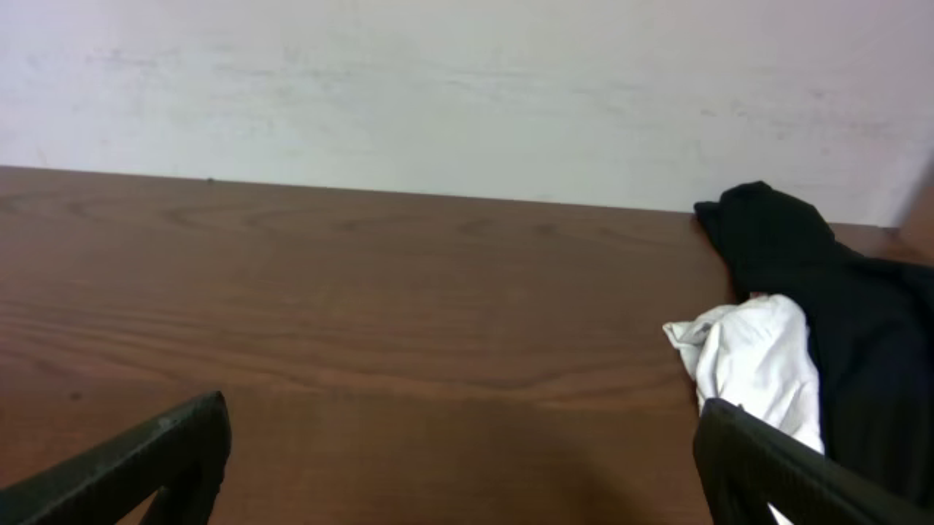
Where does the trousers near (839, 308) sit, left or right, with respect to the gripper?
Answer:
right
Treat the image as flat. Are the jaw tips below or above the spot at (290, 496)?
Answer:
above
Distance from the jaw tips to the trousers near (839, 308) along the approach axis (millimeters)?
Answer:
234 millimetres
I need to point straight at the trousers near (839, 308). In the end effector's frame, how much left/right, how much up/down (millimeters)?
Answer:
right by 280 millimetres; down by 107 millimetres
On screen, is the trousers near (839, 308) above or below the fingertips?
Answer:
above
